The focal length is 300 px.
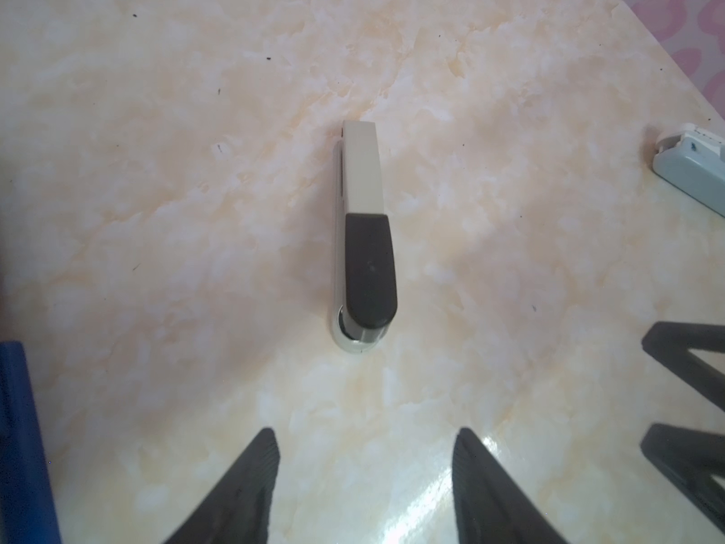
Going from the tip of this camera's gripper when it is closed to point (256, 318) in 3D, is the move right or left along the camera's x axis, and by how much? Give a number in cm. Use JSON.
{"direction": "left", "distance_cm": 7.3}

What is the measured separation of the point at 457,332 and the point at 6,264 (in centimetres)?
30.5

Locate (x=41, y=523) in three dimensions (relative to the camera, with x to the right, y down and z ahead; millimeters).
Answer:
(-174, 127, 165)

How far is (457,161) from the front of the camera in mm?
261

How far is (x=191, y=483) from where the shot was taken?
0.184 m

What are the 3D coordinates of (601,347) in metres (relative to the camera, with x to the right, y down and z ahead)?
(0.192, 0.057, 0.243)

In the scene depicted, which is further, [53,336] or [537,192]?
[537,192]

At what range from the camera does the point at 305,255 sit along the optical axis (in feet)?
0.736

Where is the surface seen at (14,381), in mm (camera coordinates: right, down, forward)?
(-201, 59, 177)

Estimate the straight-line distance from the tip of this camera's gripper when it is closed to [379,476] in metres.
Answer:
0.129

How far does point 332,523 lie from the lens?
190 millimetres

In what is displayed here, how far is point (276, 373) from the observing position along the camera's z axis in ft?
0.670

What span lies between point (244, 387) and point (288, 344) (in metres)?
0.037

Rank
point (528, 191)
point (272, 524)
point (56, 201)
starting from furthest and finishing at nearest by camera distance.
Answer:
1. point (528, 191)
2. point (56, 201)
3. point (272, 524)

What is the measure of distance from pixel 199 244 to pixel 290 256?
0.208 feet

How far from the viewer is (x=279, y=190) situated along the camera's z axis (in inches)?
9.16

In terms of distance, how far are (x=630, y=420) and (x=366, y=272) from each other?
241 mm

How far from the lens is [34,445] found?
0.572ft

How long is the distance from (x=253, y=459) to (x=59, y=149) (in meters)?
0.263

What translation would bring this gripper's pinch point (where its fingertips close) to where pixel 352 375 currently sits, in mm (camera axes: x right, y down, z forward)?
(-7, 16, 117)

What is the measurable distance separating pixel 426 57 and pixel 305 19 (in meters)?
0.114

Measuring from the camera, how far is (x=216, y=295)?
0.210 meters

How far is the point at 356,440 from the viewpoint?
20.2 centimetres

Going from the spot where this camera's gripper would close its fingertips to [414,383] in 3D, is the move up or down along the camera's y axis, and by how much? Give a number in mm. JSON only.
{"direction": "down", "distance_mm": 23}

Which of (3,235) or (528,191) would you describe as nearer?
(3,235)

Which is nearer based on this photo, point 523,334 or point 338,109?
point 523,334

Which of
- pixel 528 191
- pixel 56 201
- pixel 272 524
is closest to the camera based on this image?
pixel 272 524
